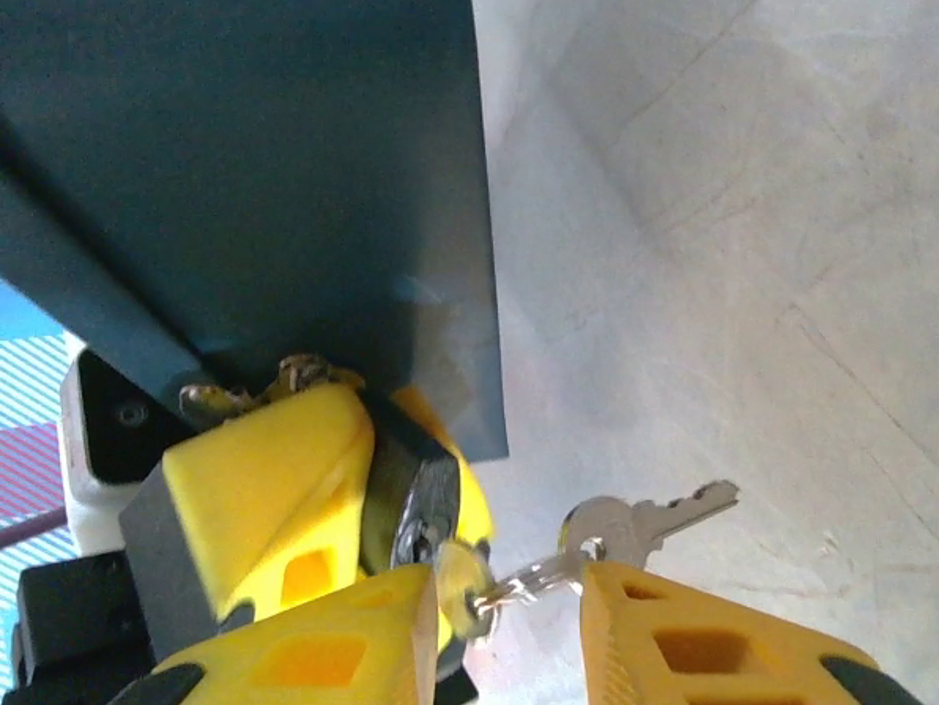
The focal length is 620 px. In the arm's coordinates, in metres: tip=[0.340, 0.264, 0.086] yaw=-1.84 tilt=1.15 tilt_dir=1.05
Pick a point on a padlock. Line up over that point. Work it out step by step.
Padlock: pixel (423, 510)
Spot straight below the gripper: (836, 500)
Error right in the picture ≈ -0.017 m
Error up in the picture ≈ 0.009 m
Picture right, in the arm's axes = (cos(yaw), sin(yaw)) = (cos(-1.84), sin(-1.84)) = (-0.266, -0.964)
Picture up, in the arm's axes = (-sin(yaw), cos(yaw)) = (0.964, -0.266)
Move = error right × picture right + error up × picture up = -0.017 × (-0.266, -0.964) + 0.009 × (0.964, -0.266) = (0.013, 0.014) m
New position = tip + move = (0.340, 0.264) + (0.013, 0.014) = (0.353, 0.278) m
Distance to move = √(0.013² + 0.014²) = 0.019 m
Already lined up (within 0.02 m)? 0.019 < 0.02, so yes
